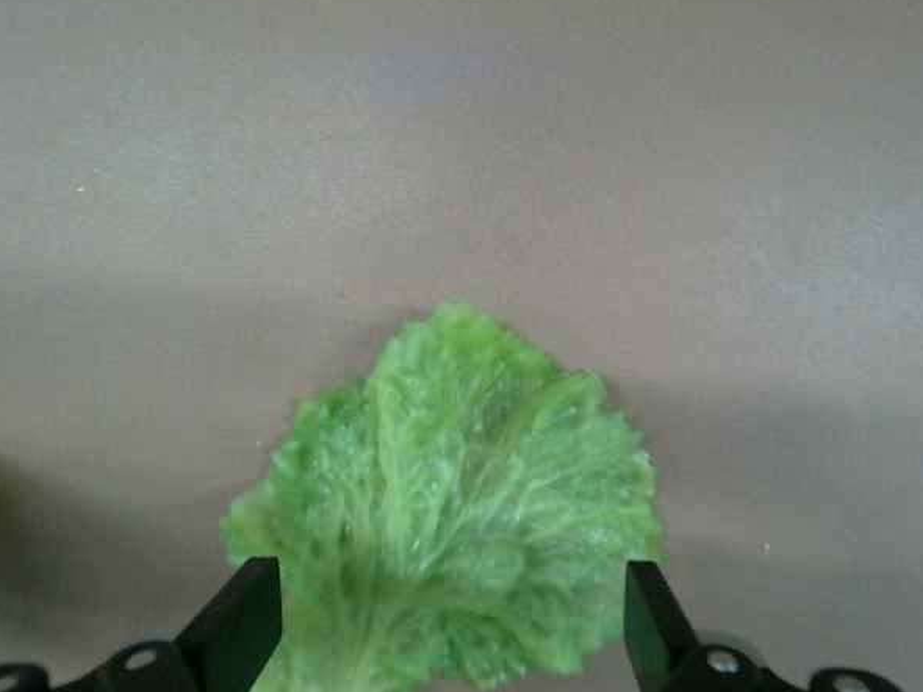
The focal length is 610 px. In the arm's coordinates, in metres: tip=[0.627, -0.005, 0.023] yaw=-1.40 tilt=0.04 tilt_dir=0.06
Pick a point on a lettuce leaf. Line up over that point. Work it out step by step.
Lettuce leaf: pixel (456, 512)
Going straight down, the gripper lands at: (459, 571)
Error right in the image ≈ 0.000 m
Error up in the image ≈ 0.015 m
Image right, in the arm's axes = (cos(yaw), sin(yaw)) = (cos(-1.40), sin(-1.40)) = (0.170, -0.985)
Image up, in the arm's axes = (-sin(yaw), cos(yaw)) = (0.985, 0.170)
Move = error right × image right + error up × image up = 0.000 × (0.170, -0.985) + 0.015 × (0.985, 0.170) = (0.015, 0.003) m
Target = tip + move = (0.627, -0.005) + (0.015, 0.003) = (0.642, -0.002) m
Distance to move = √(0.015² + 0.003²) = 0.015 m
Lined up before moving (within 0.02 m)? 0.015 < 0.02, so yes
